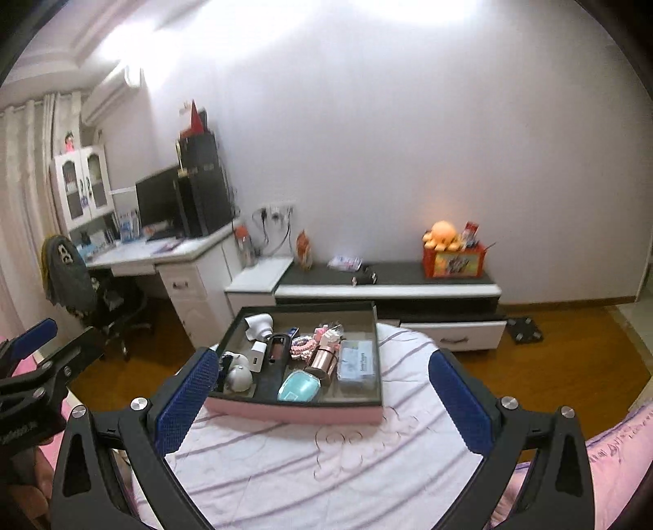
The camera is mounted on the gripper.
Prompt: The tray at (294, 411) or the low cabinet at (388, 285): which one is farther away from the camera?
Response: Comparing the low cabinet at (388, 285) and the tray at (294, 411), the more distant object is the low cabinet.

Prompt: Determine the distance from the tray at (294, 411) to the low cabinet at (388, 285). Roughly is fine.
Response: The straight-line distance between the tray at (294, 411) and the low cabinet at (388, 285) is 100 centimeters.

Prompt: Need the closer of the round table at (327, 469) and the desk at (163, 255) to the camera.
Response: Of the two, the round table at (327, 469) and the desk at (163, 255), the one nearest the camera is the round table.

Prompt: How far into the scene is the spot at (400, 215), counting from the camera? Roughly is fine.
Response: Measured from the camera, the spot at (400, 215) is 134 centimeters away.

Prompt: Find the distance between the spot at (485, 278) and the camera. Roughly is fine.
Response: The spot at (485, 278) appears at a camera distance of 115 centimeters.

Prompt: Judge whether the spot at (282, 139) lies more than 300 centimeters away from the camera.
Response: Nope

